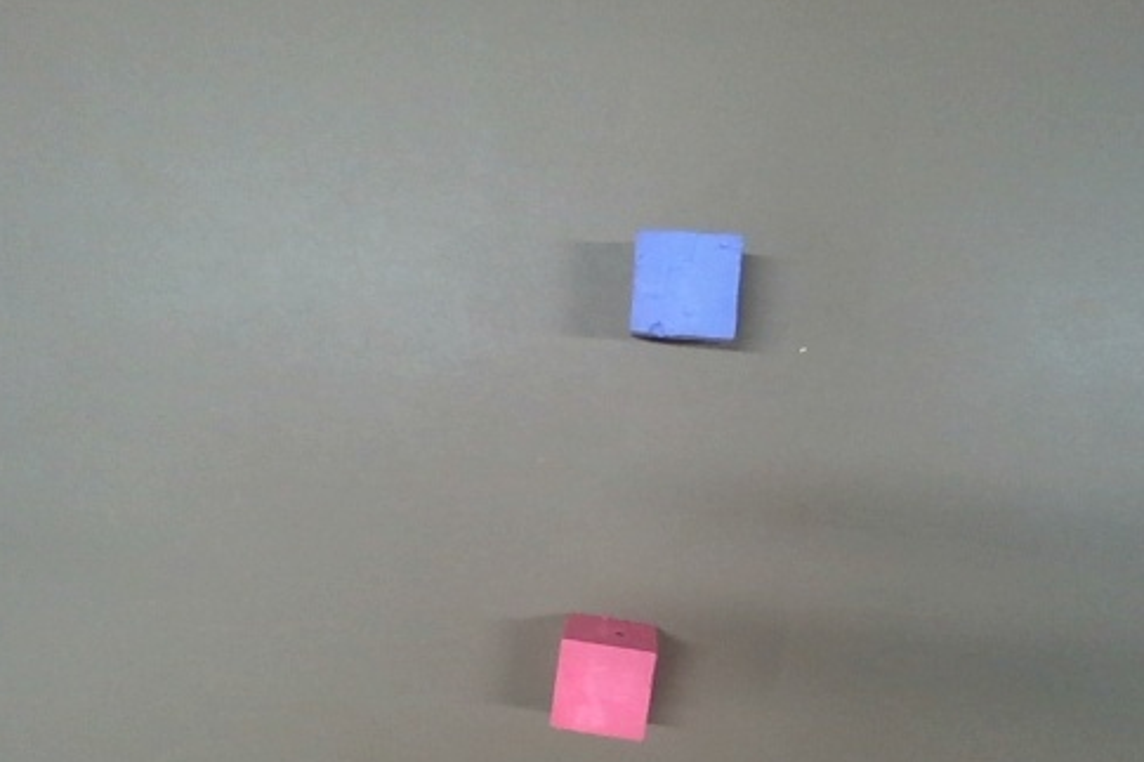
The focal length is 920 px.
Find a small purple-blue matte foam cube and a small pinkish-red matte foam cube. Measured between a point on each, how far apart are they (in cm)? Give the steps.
Small purple-blue matte foam cube: pixel (687, 288), depth: about 53.1 cm
Small pinkish-red matte foam cube: pixel (602, 675), depth: about 57.1 cm
Offset across the image: about 23.6 cm
Depth offset = 57.1 - 53.1 = 4.0 cm
Straight-line distance = sqrt(offset across the image^2 + depth offset^2) = sqrt(23.6^2 + 4.0^2) = 23.9 cm
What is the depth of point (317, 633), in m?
0.64
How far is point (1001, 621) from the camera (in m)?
0.61
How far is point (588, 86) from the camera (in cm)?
57.0
